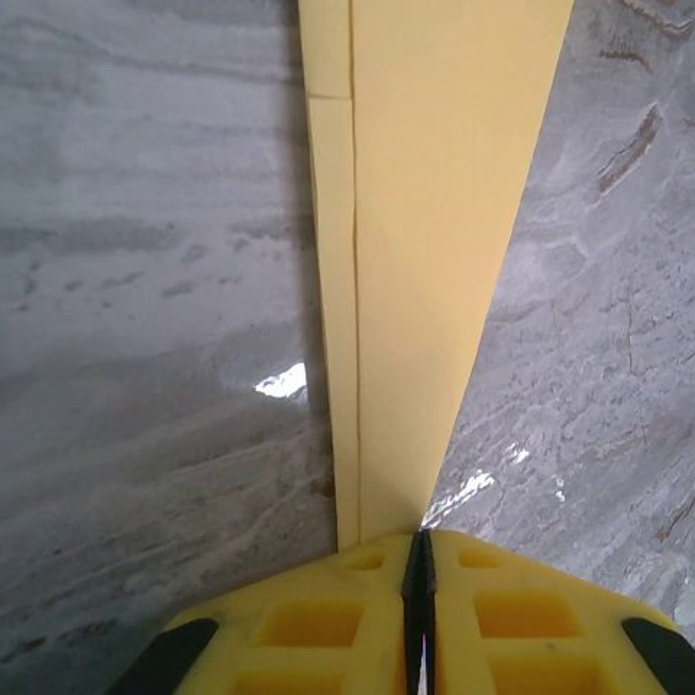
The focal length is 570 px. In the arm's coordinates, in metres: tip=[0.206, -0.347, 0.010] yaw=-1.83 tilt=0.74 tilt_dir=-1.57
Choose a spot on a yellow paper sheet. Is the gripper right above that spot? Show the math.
Yellow paper sheet: pixel (452, 76)
Spot straight below the gripper: (410, 557)
Error right in the picture: about 0.005 m
Error up in the picture: about 0.074 m
Picture right, in the arm's axes = (cos(yaw), sin(yaw)) = (cos(-1.83), sin(-1.83)) = (-0.256, -0.967)
Picture up, in the arm's axes = (-sin(yaw), cos(yaw)) = (0.967, -0.256)
Move = error right * picture right + error up * picture up = 0.005 * (-0.256, -0.967) + 0.074 * (0.967, -0.256) = (0.070, -0.024) m
Goal = tip + move = (0.206, -0.347) + (0.070, -0.024) = (0.276, -0.371) m
Length of the move = sqrt(0.070^2 + (-0.024)^2) = 0.074 m
Lined up (within 0.02 m)? 0.074 >= 0.02, so no
